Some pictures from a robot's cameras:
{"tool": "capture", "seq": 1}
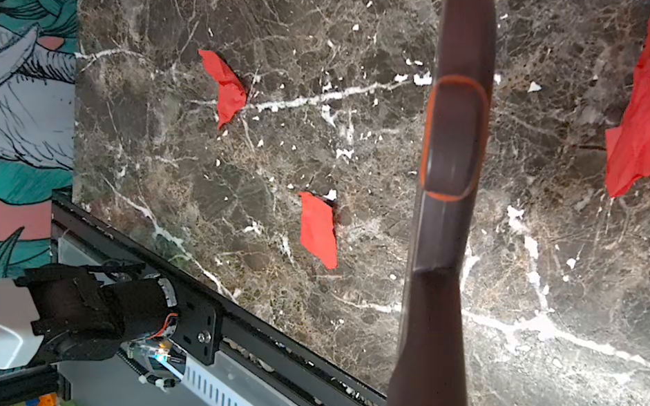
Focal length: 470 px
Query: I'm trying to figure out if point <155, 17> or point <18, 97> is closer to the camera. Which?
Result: Point <155, 17>, I think.
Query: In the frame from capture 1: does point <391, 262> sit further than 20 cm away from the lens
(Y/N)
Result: Y.
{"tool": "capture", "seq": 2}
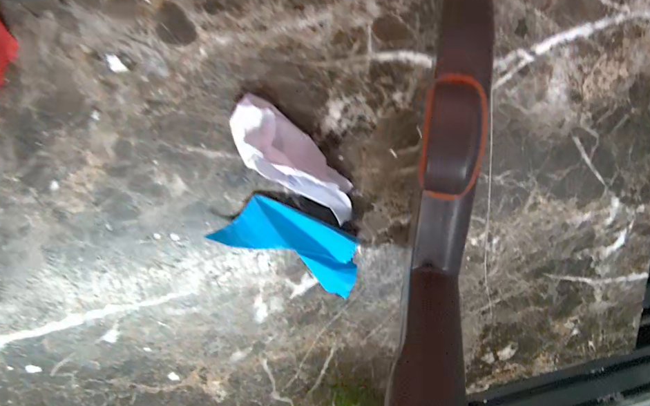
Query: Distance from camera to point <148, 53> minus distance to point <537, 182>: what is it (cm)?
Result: That's about -3.9 cm.
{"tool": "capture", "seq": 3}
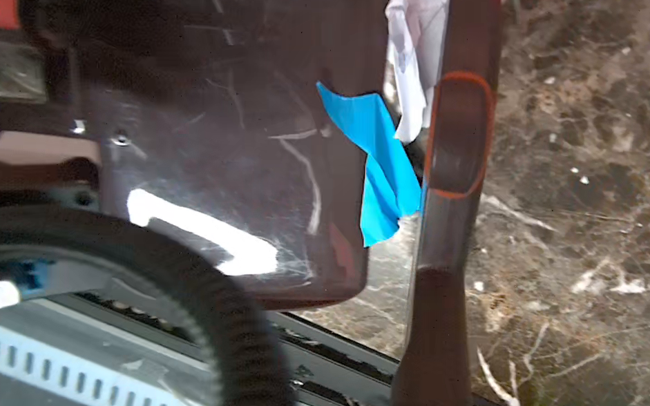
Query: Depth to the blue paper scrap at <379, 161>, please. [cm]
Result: Looks like 24.8 cm.
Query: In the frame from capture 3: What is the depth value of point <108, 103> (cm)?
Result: Close to 24.7 cm.
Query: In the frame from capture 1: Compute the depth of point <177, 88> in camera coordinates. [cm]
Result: Around 57.4 cm.
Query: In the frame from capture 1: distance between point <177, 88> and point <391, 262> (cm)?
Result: My estimate is 33.0 cm.
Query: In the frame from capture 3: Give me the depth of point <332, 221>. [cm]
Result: That's 26.6 cm.
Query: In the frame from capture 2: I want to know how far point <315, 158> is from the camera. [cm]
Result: Roughly 25.6 cm.
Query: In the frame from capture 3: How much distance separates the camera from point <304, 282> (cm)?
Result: Point <304, 282> sits about 28.1 cm away.
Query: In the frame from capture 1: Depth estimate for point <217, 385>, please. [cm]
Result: Maybe 54.9 cm.
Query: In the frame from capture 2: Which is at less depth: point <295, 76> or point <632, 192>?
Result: That would be point <295, 76>.
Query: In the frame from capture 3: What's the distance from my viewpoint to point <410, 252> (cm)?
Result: Its depth is about 26.7 cm.
